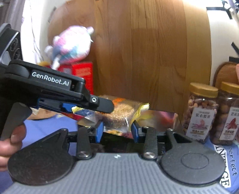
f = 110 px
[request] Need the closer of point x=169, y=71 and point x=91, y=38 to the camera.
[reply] Point x=169, y=71.
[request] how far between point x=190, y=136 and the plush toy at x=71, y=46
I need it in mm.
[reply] Roughly 413 millimeters.
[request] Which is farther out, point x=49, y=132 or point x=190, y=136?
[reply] Point x=49, y=132.
